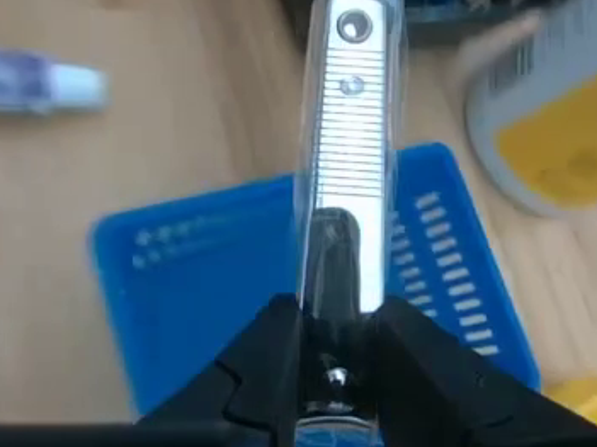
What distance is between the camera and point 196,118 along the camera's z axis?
25.6 cm

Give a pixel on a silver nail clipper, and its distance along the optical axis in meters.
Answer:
[339,116], 0.108 meters

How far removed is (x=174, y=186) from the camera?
9.55 inches

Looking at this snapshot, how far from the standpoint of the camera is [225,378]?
0.228 ft

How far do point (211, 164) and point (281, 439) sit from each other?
19.3 centimetres

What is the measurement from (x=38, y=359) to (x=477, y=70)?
28.1 centimetres

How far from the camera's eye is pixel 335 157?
10.5cm

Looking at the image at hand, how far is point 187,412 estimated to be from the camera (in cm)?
6.1

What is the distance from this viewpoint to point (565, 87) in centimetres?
26.4

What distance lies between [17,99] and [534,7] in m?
0.261

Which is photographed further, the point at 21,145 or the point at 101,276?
the point at 21,145

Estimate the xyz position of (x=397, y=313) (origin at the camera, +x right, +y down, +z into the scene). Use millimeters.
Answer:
(17, 15, 95)

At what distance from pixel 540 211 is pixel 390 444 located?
271mm

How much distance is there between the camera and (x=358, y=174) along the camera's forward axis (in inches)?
4.12

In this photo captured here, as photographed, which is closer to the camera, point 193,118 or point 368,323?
point 368,323

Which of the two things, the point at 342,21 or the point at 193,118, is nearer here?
the point at 342,21

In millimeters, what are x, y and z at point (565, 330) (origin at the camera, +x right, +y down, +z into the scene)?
(153, 61, 318)

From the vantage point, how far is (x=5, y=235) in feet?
0.686
